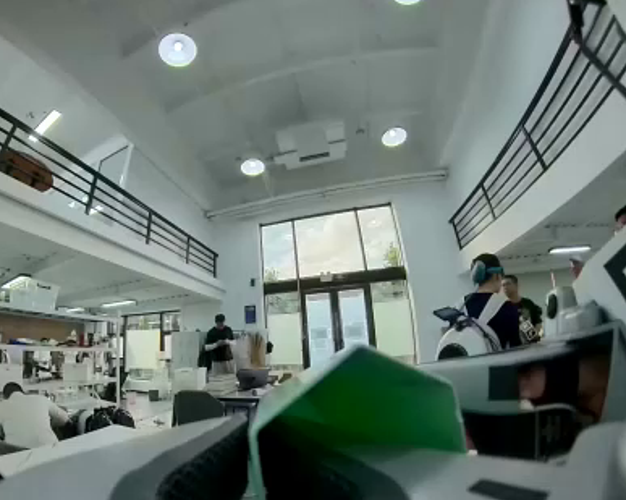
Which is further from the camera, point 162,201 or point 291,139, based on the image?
point 291,139

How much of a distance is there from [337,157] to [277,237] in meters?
2.485

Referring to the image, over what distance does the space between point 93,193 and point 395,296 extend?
626.7 centimetres

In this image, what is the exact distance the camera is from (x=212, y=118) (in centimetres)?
493.2

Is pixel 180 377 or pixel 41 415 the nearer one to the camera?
pixel 41 415

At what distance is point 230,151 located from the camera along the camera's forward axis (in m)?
5.829

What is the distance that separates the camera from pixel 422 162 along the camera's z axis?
6889 mm

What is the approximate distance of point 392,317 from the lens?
18.502ft

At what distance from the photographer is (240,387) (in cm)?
207.4

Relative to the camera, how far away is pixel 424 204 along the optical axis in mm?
6359

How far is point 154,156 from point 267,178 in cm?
267.6

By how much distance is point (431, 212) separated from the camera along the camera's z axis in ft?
20.565

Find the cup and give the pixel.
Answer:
(355,413)

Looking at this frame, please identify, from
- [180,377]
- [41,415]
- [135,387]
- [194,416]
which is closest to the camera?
[41,415]

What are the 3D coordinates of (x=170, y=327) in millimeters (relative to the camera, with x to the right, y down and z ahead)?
(-4053, 2194, 5956)

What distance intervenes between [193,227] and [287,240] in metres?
2.445

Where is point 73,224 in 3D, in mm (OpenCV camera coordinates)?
(-2722, -442, 2009)

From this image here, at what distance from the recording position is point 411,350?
533.4 centimetres
